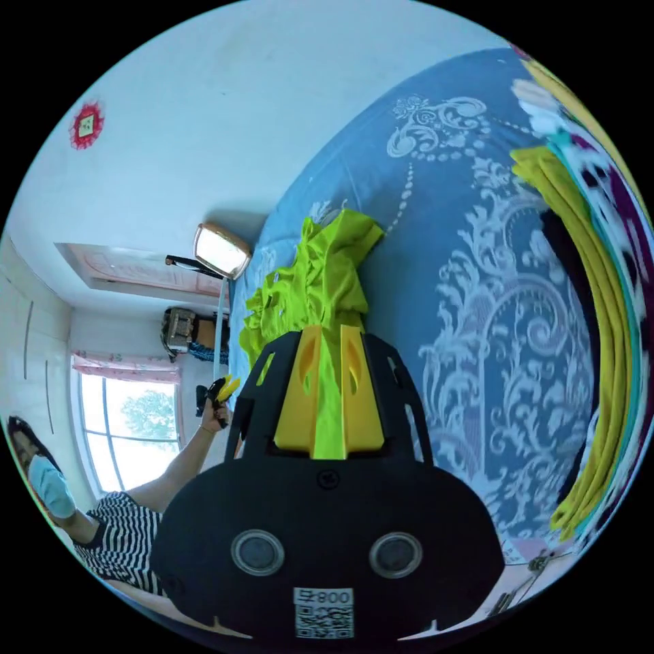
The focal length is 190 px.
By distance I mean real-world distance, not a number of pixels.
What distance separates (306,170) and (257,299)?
47.5cm

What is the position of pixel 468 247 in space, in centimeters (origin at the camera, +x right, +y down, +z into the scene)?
(15.1, -9.3, 16.4)

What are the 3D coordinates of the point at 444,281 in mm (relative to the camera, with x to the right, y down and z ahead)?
(128, -57, 187)

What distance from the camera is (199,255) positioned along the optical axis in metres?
0.92

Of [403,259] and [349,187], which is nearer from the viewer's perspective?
[403,259]

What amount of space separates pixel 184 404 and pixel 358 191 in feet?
10.91

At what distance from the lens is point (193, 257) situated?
3.296 feet

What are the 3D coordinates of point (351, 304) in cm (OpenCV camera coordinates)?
(3.0, -3.9, 25.6)

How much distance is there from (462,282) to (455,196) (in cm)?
11.5

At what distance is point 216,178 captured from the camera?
1.690 ft

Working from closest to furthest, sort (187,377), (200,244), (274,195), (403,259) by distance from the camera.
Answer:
(403,259), (274,195), (200,244), (187,377)

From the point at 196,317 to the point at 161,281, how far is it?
0.70 metres

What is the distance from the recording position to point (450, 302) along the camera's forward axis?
7.14 inches

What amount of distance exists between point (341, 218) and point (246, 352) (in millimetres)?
544

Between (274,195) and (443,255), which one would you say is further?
(274,195)

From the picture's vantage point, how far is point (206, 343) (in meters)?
2.11

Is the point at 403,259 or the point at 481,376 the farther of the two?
the point at 403,259

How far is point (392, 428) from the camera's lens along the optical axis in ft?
0.21

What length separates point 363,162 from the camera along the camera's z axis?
30.4 cm

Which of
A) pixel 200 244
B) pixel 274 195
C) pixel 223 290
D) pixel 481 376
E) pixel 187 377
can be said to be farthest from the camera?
pixel 187 377

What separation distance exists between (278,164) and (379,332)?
691 millimetres

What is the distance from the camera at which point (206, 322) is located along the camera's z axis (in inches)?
84.70

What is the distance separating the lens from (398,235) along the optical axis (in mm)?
241
